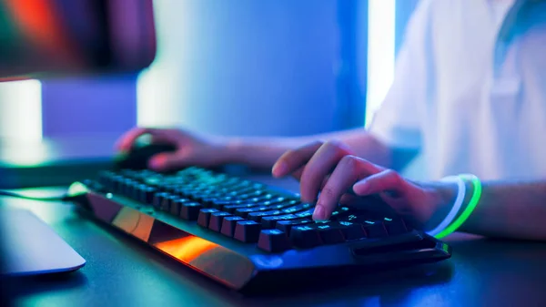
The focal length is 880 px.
Input: Tell me the distance from the viewpoint to the green wristband.
Output: 79.1 centimetres
Input: Looking at this photo, what's the depth of the mechanical keyboard?
Output: 66.4 centimetres
Input: Compute the depth of the computer mouse in camera coordinates.
Output: 117.7 centimetres
